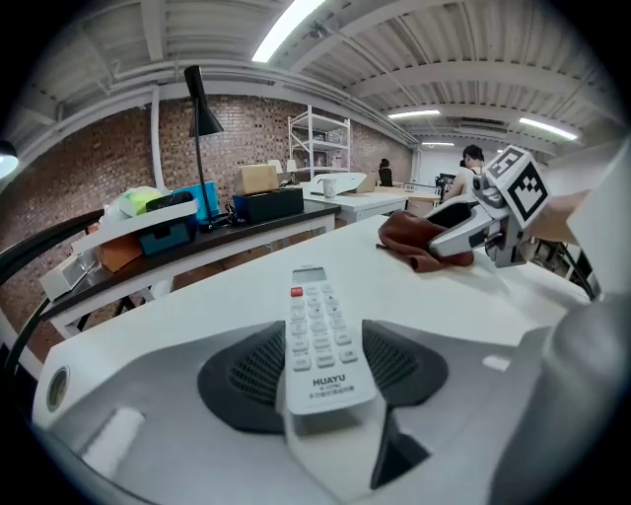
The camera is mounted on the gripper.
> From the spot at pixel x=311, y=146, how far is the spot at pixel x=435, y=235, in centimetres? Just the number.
241.0
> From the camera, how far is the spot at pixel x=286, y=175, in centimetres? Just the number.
256.5
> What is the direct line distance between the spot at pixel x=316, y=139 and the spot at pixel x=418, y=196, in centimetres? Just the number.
259.9
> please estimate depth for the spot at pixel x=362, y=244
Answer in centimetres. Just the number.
26.2
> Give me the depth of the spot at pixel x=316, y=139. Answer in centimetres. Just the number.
266.4
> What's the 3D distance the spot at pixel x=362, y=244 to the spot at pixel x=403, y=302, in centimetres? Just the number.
14.1
